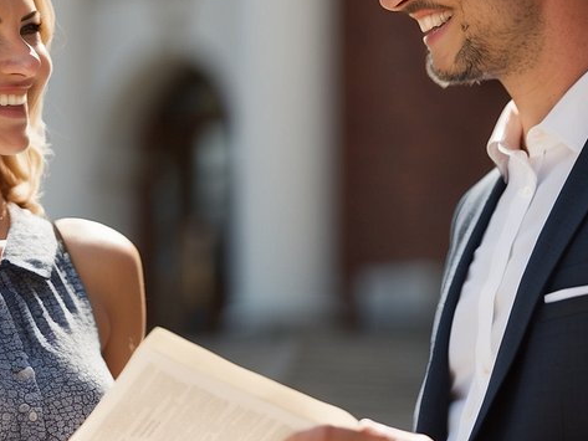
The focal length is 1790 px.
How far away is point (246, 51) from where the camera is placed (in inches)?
883

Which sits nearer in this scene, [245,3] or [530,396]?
[530,396]

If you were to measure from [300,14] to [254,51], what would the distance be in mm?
740

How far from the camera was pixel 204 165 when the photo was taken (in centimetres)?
2523

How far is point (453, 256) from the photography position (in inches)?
120

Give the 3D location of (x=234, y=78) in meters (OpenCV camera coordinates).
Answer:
(-0.78, -1.86, 23.44)

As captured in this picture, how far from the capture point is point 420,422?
282 centimetres

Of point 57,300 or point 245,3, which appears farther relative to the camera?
point 245,3

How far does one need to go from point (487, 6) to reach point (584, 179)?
0.31 meters

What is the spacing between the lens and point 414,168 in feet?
74.3

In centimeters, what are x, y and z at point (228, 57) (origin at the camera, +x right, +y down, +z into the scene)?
(-87, -215, 2359)

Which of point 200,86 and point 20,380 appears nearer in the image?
point 20,380

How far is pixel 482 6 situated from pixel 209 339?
19.2 meters

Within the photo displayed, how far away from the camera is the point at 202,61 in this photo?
956 inches

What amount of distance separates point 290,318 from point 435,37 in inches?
759

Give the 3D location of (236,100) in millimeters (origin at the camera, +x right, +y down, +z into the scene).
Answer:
(-739, -1557, 23087)

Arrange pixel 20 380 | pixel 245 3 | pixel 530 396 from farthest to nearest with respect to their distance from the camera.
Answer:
pixel 245 3
pixel 20 380
pixel 530 396

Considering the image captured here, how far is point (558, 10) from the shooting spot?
8.81 ft

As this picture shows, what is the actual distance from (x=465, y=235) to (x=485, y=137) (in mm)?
19293

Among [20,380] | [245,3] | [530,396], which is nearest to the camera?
[530,396]

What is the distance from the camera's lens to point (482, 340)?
8.67ft

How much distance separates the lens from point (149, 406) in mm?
2390

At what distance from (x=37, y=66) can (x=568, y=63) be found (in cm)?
92
